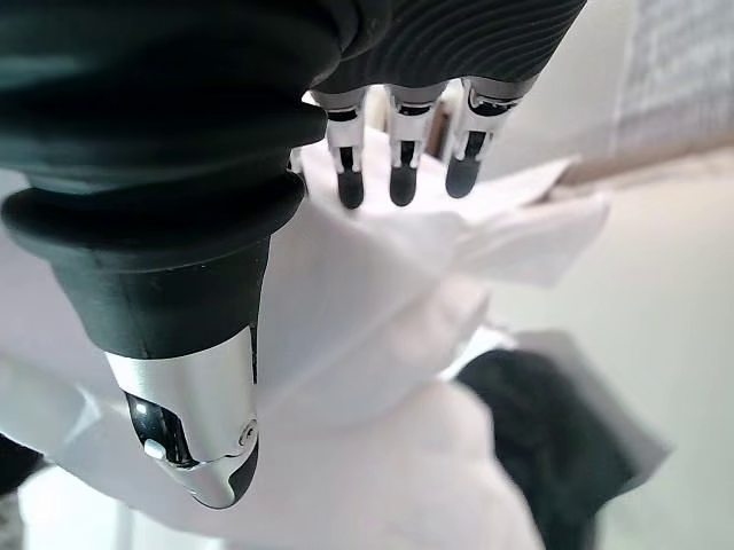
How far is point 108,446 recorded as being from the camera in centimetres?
15.1

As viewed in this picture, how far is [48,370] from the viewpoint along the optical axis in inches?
5.51

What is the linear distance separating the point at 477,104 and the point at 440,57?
0.047 metres

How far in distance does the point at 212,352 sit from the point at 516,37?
4.03 inches

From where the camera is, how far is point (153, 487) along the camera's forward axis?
6.32 inches

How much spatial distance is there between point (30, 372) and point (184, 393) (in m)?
0.116

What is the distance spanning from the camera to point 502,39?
89 millimetres

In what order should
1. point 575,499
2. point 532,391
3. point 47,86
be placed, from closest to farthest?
point 47,86 → point 575,499 → point 532,391

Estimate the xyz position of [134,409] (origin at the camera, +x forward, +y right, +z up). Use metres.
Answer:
(0.070, -0.042, -0.023)

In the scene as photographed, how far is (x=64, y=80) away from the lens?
0.130ft

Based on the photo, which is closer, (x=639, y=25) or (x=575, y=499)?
(x=575, y=499)

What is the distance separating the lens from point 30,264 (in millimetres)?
127

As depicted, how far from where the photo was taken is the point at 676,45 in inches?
31.96

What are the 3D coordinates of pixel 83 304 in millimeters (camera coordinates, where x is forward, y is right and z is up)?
(57, -43, -2)

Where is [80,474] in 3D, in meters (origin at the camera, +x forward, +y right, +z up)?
(0.152, -0.115, -0.077)

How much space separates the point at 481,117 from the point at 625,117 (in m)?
1.081

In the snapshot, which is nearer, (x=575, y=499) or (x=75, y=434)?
(x=75, y=434)

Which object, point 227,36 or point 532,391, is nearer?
point 227,36

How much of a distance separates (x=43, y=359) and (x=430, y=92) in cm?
17.5

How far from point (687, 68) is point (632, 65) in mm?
177

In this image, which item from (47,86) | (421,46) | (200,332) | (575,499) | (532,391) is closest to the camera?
(47,86)

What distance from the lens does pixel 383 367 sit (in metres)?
0.163

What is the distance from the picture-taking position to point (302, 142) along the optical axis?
61 mm
